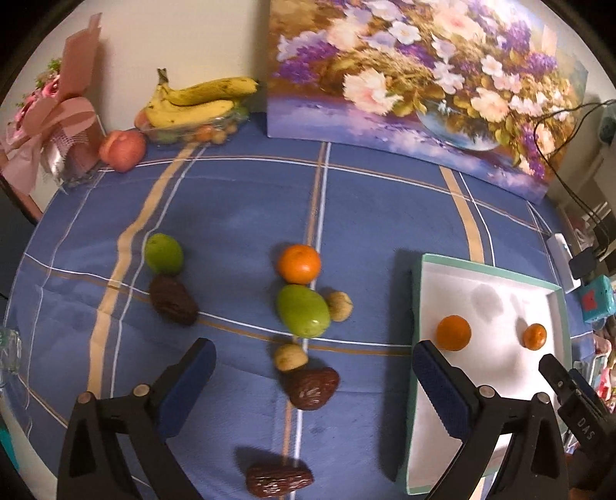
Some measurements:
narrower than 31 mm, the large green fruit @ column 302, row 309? nope
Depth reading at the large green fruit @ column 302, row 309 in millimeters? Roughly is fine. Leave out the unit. 184
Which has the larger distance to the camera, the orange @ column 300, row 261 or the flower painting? flower painting
